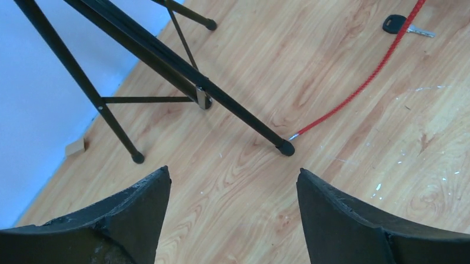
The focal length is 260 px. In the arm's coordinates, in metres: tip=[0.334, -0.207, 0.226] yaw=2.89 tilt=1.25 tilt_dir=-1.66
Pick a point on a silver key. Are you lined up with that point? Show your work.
Silver key: pixel (414, 29)
Going straight down, the gripper lands at: (302, 204)
Offset right in the picture ~ 0.164 m
Offset up in the picture ~ 0.221 m
Picture right, in the arm's axes = (cos(yaw), sin(yaw)) = (cos(2.89), sin(2.89)) = (-0.969, 0.249)
Picture up, in the arm's axes = (-sin(yaw), cos(yaw)) = (-0.249, -0.969)
Move = offset right * picture right + offset up * picture up = 0.164 * (-0.969, 0.249) + 0.221 * (-0.249, -0.969) = (-0.214, -0.173) m
Target = tip + move = (0.334, -0.207) + (-0.214, -0.173) = (0.120, -0.380) m
Distance to move = sqrt((-0.214)**2 + (-0.173)**2) = 0.275 m
Lined up (within 0.02 m)? 0.275 >= 0.02, so no
